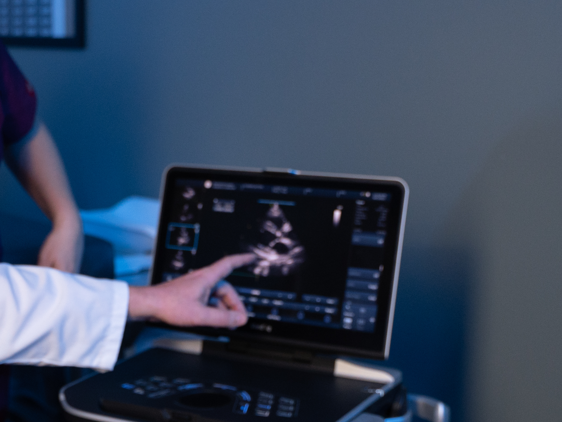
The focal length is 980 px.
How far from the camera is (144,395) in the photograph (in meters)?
1.49

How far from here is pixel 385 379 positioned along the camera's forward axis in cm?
161

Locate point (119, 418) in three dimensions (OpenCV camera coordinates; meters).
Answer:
(-0.24, 0.31, 1.44)

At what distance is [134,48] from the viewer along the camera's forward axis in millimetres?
2744

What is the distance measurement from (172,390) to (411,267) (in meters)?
0.88

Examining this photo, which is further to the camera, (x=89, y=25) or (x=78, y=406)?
(x=89, y=25)

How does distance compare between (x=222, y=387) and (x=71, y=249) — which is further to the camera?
(x=71, y=249)

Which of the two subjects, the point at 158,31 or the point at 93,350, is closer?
the point at 93,350

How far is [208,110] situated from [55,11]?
0.71 m

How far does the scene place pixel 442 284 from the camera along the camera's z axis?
2.22m

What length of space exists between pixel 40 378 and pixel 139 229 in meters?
0.59

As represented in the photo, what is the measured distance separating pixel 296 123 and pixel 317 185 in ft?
2.40

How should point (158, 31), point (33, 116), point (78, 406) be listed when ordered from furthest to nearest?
point (158, 31)
point (33, 116)
point (78, 406)

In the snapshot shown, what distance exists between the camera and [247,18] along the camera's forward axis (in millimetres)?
2448

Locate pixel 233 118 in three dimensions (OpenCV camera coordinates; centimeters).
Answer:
(-12, -24, 252)

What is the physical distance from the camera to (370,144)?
2.27 m

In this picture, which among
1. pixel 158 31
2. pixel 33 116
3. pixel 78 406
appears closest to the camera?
pixel 78 406

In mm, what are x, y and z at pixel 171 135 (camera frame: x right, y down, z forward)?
(-303, -208, 2686)

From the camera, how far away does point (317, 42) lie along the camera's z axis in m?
2.32

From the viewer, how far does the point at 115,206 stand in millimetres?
2789

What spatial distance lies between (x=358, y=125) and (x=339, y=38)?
0.20 m

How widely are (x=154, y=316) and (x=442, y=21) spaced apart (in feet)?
3.05

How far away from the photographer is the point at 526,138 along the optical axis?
6.70ft
